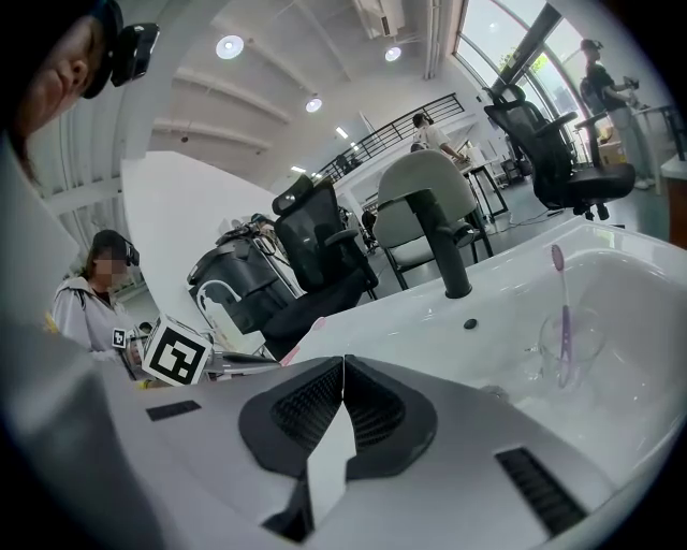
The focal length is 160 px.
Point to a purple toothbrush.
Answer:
(565, 329)

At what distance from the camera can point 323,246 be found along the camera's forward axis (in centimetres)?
95.0

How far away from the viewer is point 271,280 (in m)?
0.939

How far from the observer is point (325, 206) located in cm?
90.6

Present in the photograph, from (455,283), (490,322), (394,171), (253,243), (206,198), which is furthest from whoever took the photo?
(206,198)

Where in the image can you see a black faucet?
[451, 241]

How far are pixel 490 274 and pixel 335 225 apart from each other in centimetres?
78.6

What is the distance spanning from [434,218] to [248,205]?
3530mm

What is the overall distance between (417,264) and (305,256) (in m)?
0.664

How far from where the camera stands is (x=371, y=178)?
16.777 ft

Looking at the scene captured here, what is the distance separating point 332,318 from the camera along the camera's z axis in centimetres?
43.8

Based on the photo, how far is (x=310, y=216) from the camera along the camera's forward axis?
958 mm

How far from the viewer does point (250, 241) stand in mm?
1070

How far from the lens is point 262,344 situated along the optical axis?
0.616 meters

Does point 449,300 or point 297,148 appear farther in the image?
point 297,148

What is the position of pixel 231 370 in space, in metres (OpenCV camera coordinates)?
(-0.152, 0.125, 0.174)

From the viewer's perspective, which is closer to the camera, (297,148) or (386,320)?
(386,320)

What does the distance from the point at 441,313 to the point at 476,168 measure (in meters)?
2.564

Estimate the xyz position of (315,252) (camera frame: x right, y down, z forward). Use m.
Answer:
(-0.183, -0.146, 0.987)
